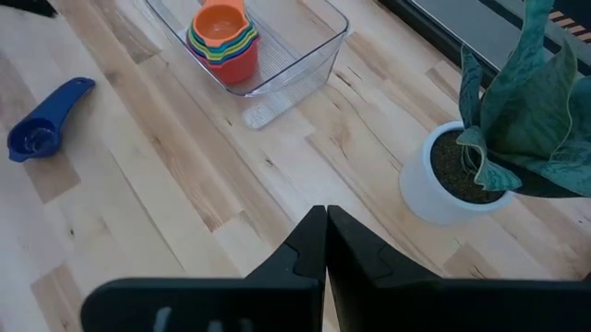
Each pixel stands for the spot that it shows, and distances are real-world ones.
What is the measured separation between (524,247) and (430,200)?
14.1cm

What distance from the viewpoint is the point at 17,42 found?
0.426m

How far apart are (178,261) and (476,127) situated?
0.313 meters

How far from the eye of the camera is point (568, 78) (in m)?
0.150

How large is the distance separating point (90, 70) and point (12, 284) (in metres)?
0.279

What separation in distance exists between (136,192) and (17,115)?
0.201 m

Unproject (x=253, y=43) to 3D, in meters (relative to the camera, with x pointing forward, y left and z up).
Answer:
(0.367, 0.057, 0.153)

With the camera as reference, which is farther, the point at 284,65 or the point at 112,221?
the point at 284,65

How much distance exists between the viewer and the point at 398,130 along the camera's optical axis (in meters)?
0.391

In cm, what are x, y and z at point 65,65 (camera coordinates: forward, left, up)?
(41.4, 33.1, 14.5)

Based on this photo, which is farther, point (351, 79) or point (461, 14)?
point (461, 14)

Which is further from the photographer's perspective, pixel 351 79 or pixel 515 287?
pixel 351 79

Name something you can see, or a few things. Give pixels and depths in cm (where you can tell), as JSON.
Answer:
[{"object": "white pot", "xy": [441, 189], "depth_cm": 28.2}, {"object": "blue cup", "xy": [42, 123], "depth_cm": 36.0}, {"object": "basket", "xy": [295, 51]}, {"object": "orange cup", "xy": [220, 23], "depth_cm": 35.7}]

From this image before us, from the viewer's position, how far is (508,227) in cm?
34.6

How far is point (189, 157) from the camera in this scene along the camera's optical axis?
0.369 meters

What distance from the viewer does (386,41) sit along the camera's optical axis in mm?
448

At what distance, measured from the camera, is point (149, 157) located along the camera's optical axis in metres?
0.367

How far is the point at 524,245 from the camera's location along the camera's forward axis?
33.9 cm
